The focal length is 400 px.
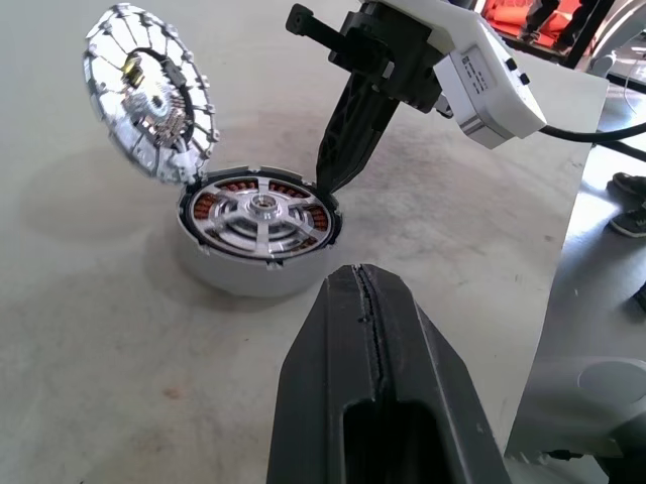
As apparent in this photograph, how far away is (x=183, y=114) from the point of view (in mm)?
210

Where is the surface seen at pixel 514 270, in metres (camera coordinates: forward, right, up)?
(0.265, 0.127, -0.019)

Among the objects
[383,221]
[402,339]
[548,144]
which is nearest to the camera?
[402,339]

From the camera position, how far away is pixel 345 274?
0.08m

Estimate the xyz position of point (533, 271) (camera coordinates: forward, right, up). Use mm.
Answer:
(268, 142, -20)

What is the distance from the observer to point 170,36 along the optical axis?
193mm

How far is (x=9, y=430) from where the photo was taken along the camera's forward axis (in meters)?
0.16

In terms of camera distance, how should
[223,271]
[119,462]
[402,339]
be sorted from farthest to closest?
1. [223,271]
2. [119,462]
3. [402,339]

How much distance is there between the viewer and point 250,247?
20.4cm

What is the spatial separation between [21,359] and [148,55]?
0.502ft

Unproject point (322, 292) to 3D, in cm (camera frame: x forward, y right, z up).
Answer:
(8.1, -0.1, -1.0)

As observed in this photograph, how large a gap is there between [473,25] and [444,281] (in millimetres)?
143

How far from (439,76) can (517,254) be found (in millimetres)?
152

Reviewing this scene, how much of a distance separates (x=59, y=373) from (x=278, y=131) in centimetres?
23.5

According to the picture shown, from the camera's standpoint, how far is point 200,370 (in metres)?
0.18

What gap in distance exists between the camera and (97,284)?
0.21 metres

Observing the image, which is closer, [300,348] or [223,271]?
[300,348]

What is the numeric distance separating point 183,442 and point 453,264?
187 millimetres

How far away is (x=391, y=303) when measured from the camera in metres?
0.07

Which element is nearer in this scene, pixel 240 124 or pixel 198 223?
pixel 198 223

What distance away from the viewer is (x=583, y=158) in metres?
0.39

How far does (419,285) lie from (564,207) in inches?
6.95
